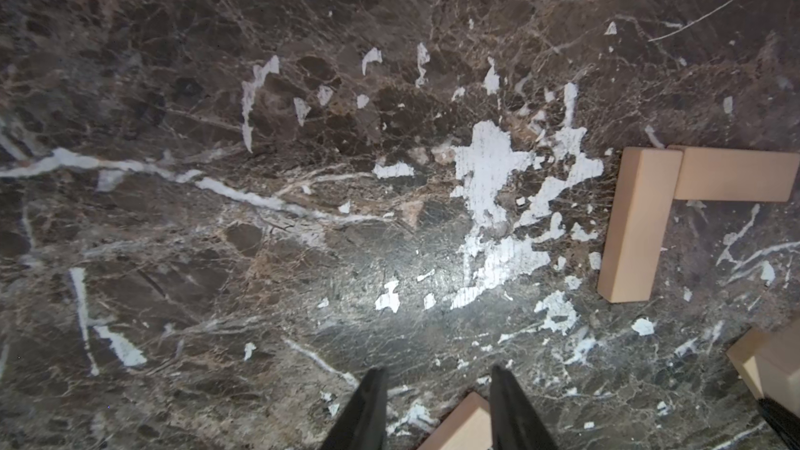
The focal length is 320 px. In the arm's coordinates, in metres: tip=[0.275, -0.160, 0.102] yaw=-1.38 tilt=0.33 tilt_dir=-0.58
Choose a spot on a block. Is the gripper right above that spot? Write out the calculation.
Block: at (645, 188)
Where the gripper would land: (403, 264)
Offset right in the image: about 0.138 m
Offset up in the image: about 0.039 m
Image right, in the arm's axes = (cos(yaw), sin(yaw)) = (cos(-1.38), sin(-1.38)) = (0.190, -0.982)
Image up, in the arm's axes = (-sin(yaw), cos(yaw)) = (0.982, 0.190)
Move = offset right * image right + offset up * image up = 0.138 * (0.190, -0.982) + 0.039 * (0.982, 0.190) = (0.065, -0.128) m
Goal = tip + move = (0.275, -0.160) + (0.065, -0.128) = (0.340, -0.288) m
Length of the move = sqrt(0.065^2 + (-0.128)^2) = 0.144 m
Lined up (within 0.02 m)? 0.144 >= 0.02, so no
